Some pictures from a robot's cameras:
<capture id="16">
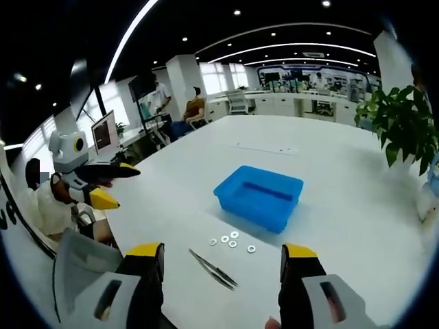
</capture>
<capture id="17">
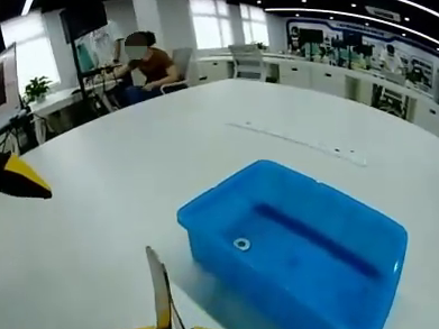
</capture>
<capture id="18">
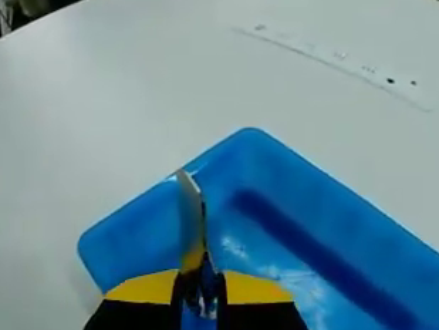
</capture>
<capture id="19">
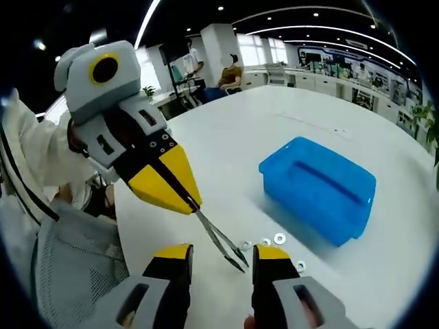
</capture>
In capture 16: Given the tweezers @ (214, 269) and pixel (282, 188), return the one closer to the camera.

the tweezers @ (214, 269)

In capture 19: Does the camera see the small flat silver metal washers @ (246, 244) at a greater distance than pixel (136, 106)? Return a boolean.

true

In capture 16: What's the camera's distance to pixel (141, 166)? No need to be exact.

0.68 meters

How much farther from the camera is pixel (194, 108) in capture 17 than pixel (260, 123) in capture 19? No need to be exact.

0.22 meters

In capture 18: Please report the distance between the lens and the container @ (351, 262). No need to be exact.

0.16 meters

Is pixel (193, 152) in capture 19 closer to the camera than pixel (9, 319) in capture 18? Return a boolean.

false

